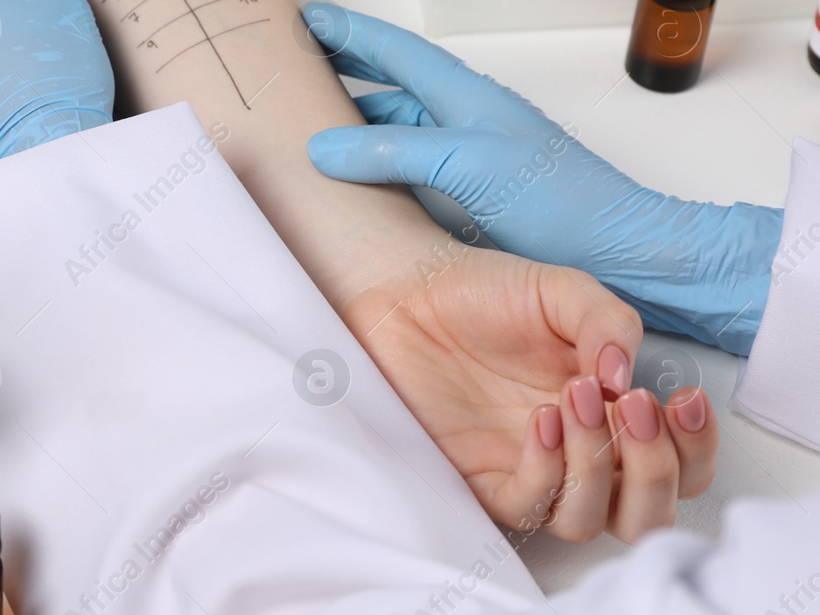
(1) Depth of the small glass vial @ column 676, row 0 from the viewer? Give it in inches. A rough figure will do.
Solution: 27
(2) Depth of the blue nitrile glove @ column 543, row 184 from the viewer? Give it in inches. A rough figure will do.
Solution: 24
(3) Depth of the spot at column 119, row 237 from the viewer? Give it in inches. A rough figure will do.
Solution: 22
